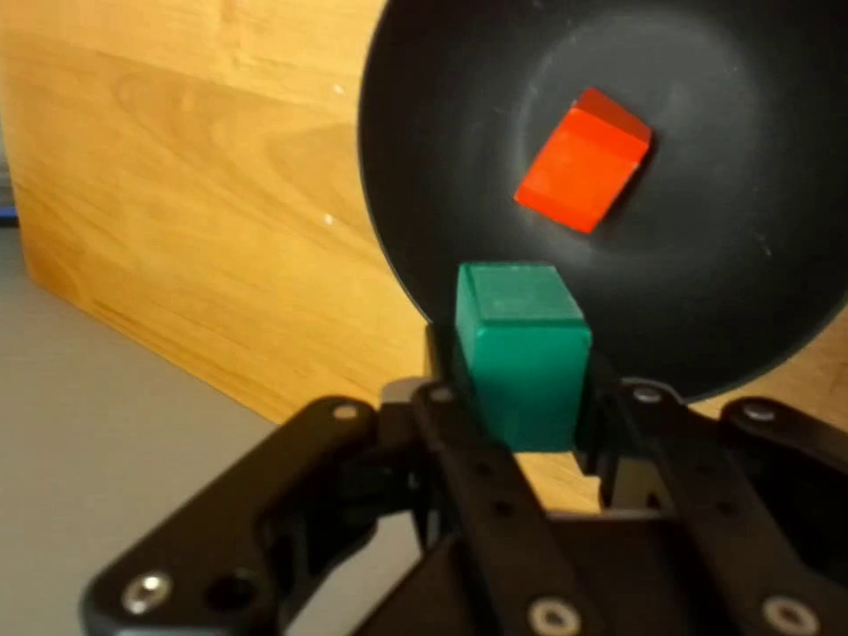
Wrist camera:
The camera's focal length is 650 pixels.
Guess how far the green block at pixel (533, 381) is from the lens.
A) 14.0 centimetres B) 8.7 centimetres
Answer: A
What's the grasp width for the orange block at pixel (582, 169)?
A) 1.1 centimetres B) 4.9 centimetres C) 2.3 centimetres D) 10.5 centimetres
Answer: B
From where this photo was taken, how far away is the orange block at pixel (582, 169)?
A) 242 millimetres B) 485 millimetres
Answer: A
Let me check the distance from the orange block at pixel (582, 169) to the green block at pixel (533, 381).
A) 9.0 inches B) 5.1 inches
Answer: B
